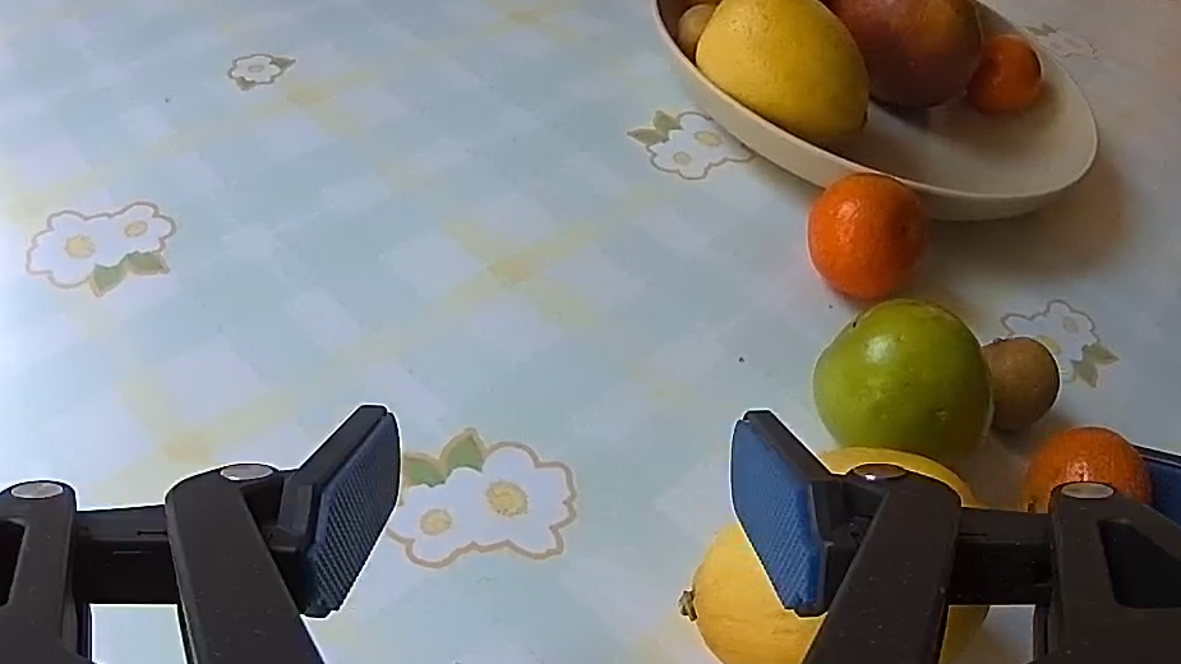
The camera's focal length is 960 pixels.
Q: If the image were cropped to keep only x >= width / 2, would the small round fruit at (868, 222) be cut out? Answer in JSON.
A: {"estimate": "no"}
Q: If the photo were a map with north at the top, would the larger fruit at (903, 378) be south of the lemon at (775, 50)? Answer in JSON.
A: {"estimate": "yes"}
